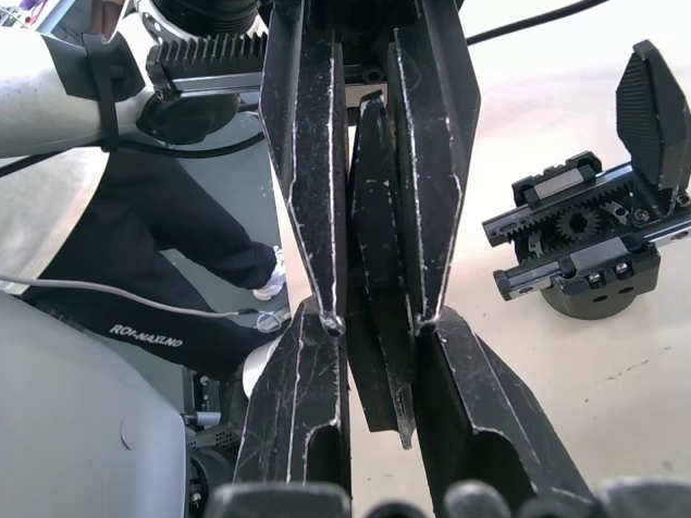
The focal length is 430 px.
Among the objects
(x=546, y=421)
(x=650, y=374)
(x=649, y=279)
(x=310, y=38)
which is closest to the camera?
(x=546, y=421)

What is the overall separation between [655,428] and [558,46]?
245 mm

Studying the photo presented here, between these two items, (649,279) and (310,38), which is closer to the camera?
(310,38)

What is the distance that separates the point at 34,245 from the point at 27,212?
0.171 feet

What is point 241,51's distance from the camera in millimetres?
150

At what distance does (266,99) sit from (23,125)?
22.0 centimetres

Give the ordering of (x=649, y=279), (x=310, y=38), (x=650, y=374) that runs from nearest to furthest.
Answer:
(x=310, y=38)
(x=649, y=279)
(x=650, y=374)

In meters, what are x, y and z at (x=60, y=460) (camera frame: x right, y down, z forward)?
(-0.153, 0.108, 0.228)

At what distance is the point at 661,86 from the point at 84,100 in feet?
0.87

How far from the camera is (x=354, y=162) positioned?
0.08 meters

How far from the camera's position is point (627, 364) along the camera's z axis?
0.20m

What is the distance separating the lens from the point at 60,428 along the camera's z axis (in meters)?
0.23

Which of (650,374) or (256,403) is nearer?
(256,403)

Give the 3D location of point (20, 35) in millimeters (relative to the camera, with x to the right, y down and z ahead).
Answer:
(-172, -118, 225)

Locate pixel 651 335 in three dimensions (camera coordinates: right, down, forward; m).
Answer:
(0.144, 0.036, 0.199)

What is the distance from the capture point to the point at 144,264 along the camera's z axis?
32.00 inches

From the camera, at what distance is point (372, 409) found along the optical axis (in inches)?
3.27

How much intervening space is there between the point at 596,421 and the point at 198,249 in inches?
37.87

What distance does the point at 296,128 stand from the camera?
74 mm

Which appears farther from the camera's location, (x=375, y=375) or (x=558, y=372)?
(x=558, y=372)

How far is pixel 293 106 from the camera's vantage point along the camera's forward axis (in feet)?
0.25

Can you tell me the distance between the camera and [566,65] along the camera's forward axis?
28.3 centimetres

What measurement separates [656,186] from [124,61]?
0.26 meters
